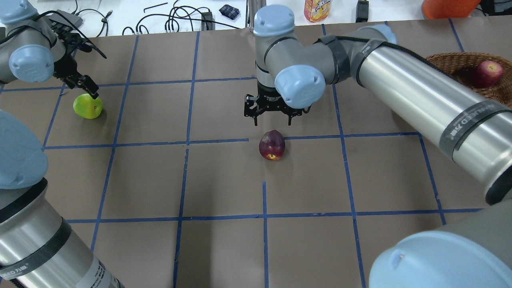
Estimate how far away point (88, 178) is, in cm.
86.5
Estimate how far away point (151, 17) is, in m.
1.238
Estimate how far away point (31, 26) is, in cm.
61.5
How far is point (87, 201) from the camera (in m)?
0.832
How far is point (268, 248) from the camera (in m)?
0.749
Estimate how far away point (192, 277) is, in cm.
73.3
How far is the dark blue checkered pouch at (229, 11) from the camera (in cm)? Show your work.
Real size ~ 8.8 cm
Edges: (220, 6), (238, 16)
Size in the image = sqrt((238 - 220)**2 + (16 - 6)**2) = 21 px
Focal length ~ 280 px
Depth = focal length * real size / size in the image = 280 * 8.8 / 21 = 117.3 cm
